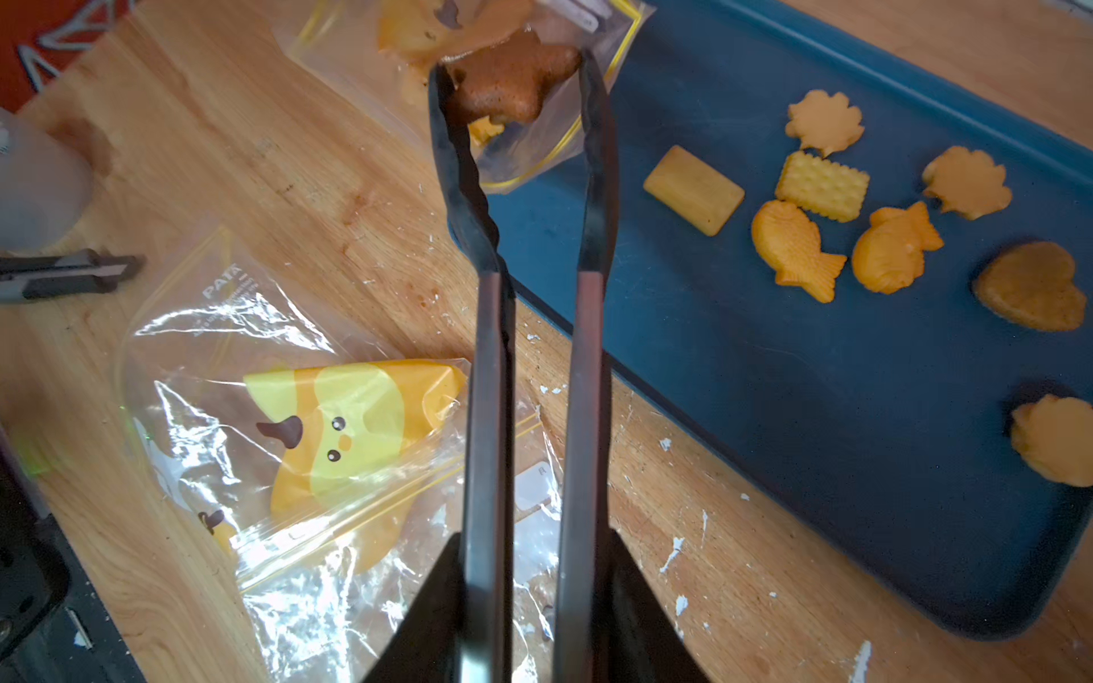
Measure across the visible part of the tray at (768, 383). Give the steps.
True size: about 27.2 cm
Opposite edges: (760, 487), (953, 84)
Size in pixels = sqrt((953 - 760)^2 + (487 - 84)^2) = 447 px
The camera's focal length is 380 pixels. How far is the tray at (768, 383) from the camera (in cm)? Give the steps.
Distance = focal length * true size / size in pixels = 380 * 27.2 / 447 = 23.1 cm
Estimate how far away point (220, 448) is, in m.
0.209
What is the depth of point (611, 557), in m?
0.083
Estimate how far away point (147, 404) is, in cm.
21.1
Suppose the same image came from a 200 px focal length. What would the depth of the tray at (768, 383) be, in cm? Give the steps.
Distance = focal length * true size / size in pixels = 200 * 27.2 / 447 = 12.2 cm
